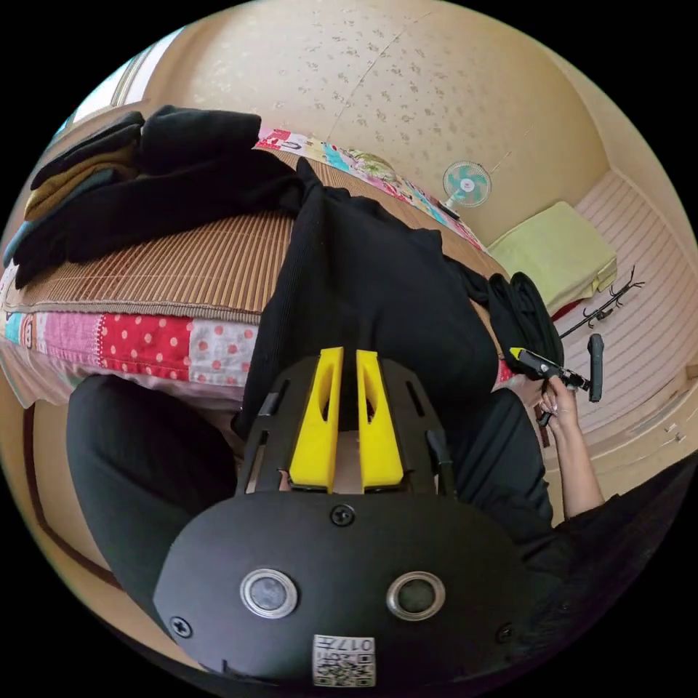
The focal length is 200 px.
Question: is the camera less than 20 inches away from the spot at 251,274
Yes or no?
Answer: Yes.

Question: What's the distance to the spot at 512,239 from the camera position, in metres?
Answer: 1.900 metres.

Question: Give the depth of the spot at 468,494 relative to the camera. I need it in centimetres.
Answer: 36.5 centimetres.

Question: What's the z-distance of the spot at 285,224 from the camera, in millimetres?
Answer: 338 millimetres.

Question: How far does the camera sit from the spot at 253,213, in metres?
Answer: 0.321 metres.

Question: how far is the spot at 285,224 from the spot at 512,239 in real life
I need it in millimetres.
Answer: 2967 millimetres.

